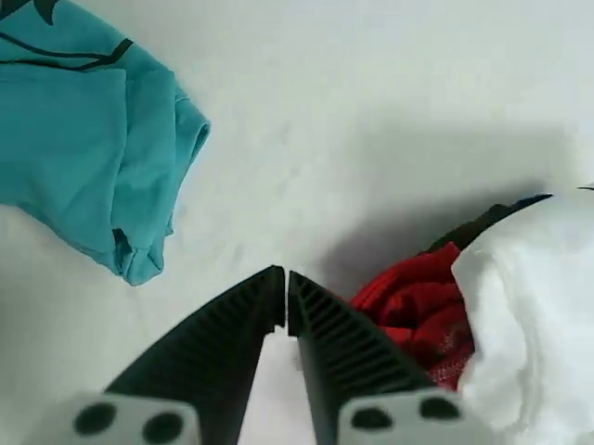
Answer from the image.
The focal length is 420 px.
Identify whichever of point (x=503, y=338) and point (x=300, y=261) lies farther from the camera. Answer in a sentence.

Point (x=300, y=261) lies farther out.

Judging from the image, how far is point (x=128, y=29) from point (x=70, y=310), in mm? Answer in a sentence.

I get 167 mm.

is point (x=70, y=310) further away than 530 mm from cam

No

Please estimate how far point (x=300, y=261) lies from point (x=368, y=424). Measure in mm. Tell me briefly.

roughly 193 mm

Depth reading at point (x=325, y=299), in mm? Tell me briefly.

118 mm or so.

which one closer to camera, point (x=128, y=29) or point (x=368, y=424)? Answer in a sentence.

Point (x=368, y=424) is closer to the camera.

